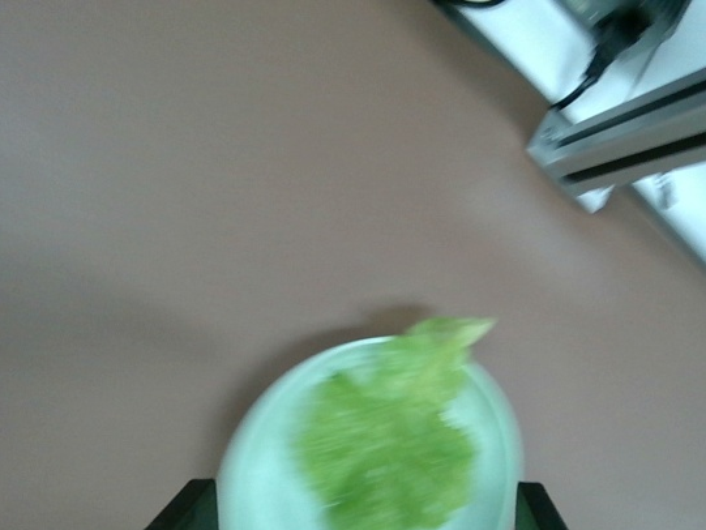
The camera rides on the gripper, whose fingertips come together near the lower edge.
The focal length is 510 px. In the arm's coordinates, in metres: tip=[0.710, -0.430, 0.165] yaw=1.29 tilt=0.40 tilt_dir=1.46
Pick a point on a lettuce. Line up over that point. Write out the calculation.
Lettuce: pixel (386, 464)
Where the gripper would land: (284, 419)
Gap right in the picture ≈ 0.064 m
Gap up in the picture ≈ -0.035 m
Picture right, in the arm's axes = (cos(yaw), sin(yaw)) = (cos(1.29), sin(1.29)) = (0.277, 0.961)
Picture up, in the arm's axes = (-sin(yaw), cos(yaw)) = (-0.961, 0.277)
Move = gap right × picture right + gap up × picture up = 0.064 × (0.277, 0.961) + (-0.035) × (-0.961, 0.277) = (0.051, 0.052) m
Goal = tip + move = (0.710, -0.430) + (0.051, 0.052) = (0.761, -0.378) m
Distance to move = √(0.051² + 0.052²) = 0.073 m
Lined up to begin with (within 0.02 m)? 0.073 ≥ 0.02, so no
